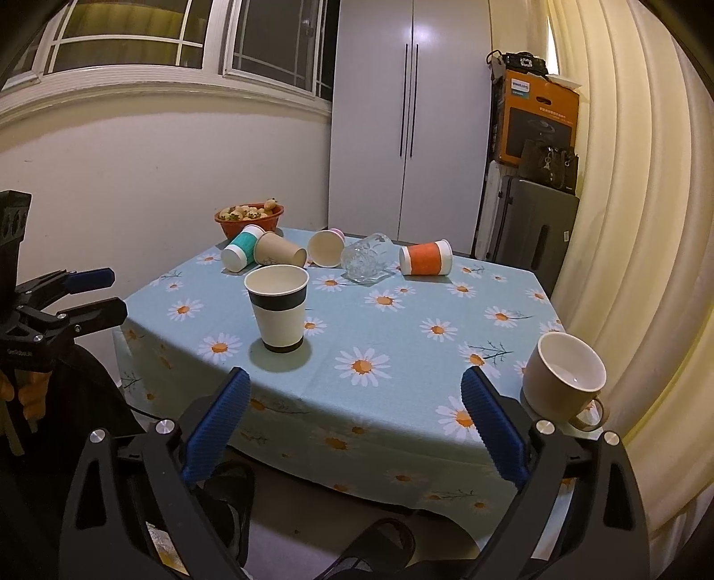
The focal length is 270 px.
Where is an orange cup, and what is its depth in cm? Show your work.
Position in the image: (432, 258)
Endpoints: (425, 243), (425, 275)
Apparent size = 275 - 243 = 32 px
Physical size ≈ 5.9 cm
Distance from the camera = focal length * physical size / apparent size = 270 * 5.9 / 32 = 49.8 cm
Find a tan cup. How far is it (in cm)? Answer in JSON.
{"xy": [273, 248], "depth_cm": 49.1}
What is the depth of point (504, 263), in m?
1.173
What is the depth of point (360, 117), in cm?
146.4
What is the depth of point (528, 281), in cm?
53.9
